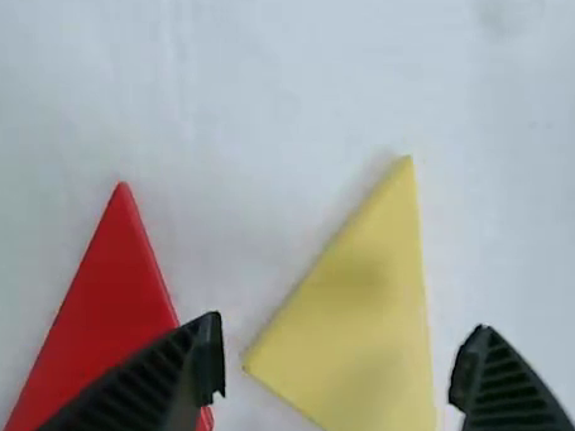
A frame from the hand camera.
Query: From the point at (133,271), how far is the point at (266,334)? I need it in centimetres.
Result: Approx. 4.1 cm
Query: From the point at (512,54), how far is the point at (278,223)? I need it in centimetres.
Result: Approx. 7.8 cm
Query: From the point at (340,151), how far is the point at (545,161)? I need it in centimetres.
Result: Approx. 5.7 cm
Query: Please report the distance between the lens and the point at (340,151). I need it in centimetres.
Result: Approx. 15.7 cm
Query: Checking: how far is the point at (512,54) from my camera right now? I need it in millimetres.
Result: Approx. 161 mm
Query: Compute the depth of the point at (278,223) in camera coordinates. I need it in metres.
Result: Approx. 0.156 m
